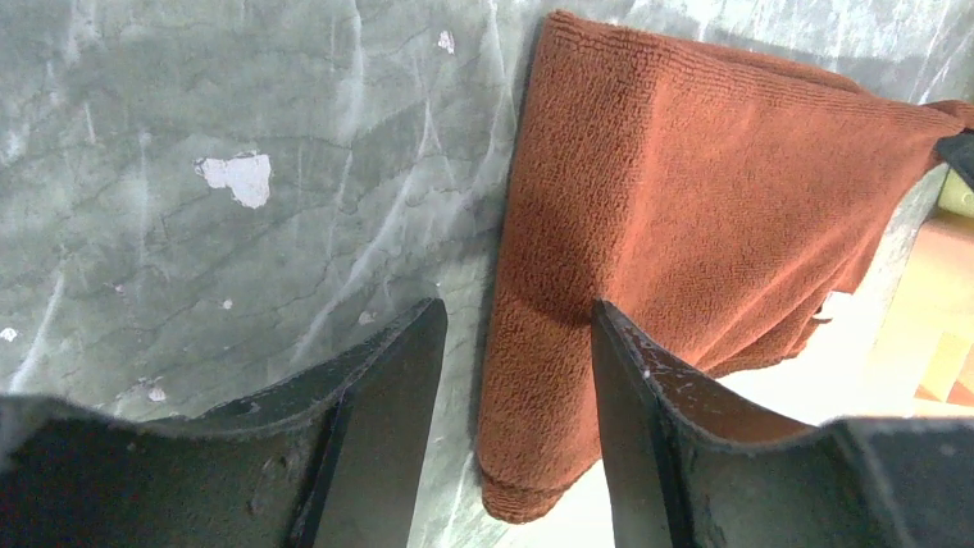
Operator: Along the gripper's pointing direction, would the brown towel seen at (717, 169) lie beyond a 4.3 cm advance? Answer in JSON.
Robot: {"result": true}
Operator: need to line the fingers up with the brown towel seen at (717, 169), which way, left or right? Answer in JSON.
Robot: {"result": "right"}
